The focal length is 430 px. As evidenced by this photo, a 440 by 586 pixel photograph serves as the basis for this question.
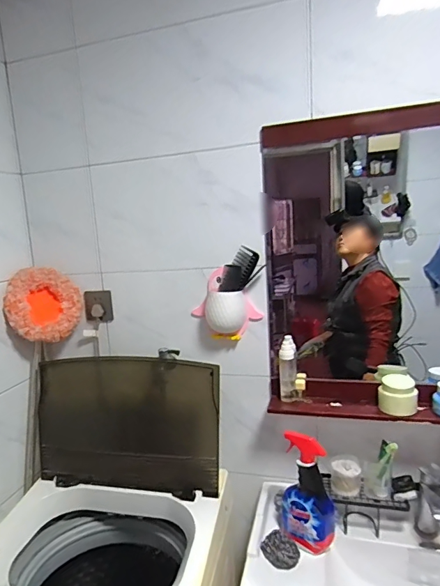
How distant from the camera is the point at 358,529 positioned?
107.7cm

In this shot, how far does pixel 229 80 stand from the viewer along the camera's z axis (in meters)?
1.110

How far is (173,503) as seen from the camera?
3.476 feet

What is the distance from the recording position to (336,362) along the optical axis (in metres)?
2.146

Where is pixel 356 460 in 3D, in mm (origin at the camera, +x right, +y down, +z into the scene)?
(347, 429, 1103)

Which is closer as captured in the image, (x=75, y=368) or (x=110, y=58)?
(x=110, y=58)

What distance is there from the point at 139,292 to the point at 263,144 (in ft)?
1.714

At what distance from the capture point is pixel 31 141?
48.33 inches

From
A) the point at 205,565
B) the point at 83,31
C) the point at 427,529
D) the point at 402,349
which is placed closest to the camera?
the point at 205,565

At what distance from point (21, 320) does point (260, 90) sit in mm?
868

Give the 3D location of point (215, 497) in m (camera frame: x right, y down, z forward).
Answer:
(-0.011, 0.519, 1.062)

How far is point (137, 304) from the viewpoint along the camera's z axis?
1241mm

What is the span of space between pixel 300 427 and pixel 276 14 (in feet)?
3.398

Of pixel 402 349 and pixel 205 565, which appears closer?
pixel 205 565

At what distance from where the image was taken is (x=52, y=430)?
3.985 ft

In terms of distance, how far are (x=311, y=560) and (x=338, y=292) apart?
1321mm

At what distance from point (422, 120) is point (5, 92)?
109.9 cm

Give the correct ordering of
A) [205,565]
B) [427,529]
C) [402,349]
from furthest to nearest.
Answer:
[402,349] > [427,529] > [205,565]

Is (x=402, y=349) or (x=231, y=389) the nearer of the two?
(x=231, y=389)

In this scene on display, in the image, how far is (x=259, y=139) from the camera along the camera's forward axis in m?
1.099

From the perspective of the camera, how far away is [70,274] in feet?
4.134

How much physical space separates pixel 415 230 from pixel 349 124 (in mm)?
1787

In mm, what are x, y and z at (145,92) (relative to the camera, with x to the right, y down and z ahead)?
(-199, -528, 1148)
